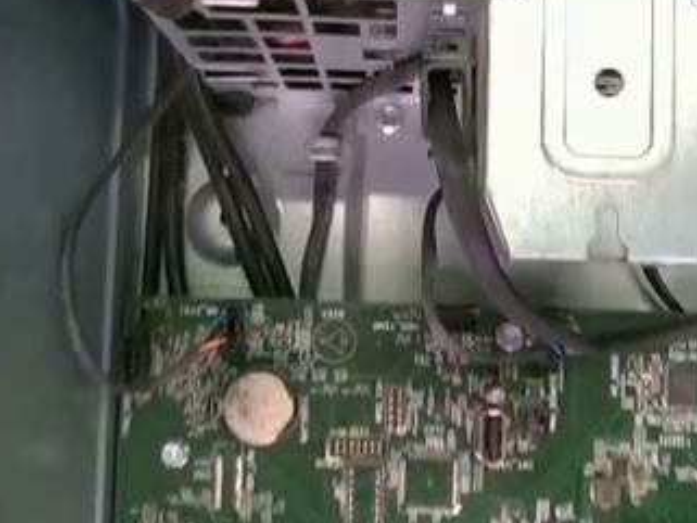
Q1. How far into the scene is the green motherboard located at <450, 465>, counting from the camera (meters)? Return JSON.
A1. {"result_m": 0.246}

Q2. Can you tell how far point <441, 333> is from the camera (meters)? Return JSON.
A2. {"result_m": 0.247}

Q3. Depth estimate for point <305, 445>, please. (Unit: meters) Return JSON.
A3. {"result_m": 0.248}

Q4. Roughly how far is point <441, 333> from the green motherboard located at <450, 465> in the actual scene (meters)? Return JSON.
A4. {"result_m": 0.038}

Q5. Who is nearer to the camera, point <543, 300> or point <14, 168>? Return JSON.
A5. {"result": "point <14, 168>"}

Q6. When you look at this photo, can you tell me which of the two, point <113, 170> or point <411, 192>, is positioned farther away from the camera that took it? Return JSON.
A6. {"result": "point <411, 192>"}

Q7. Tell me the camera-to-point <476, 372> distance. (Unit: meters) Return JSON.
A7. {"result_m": 0.247}

